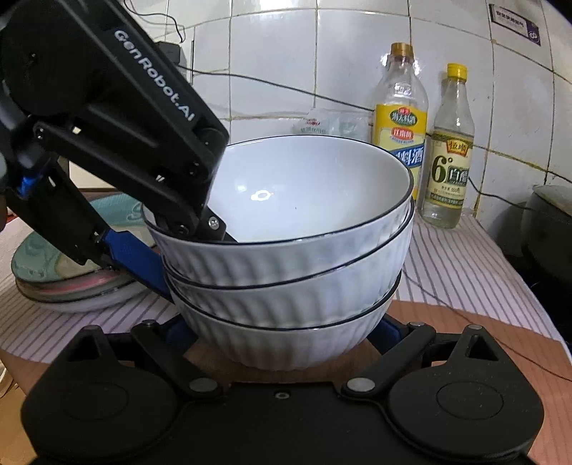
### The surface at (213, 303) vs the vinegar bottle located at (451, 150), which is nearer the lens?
the surface at (213, 303)

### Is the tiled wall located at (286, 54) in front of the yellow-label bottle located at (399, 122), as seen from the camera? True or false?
false

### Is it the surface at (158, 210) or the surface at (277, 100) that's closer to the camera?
the surface at (158, 210)

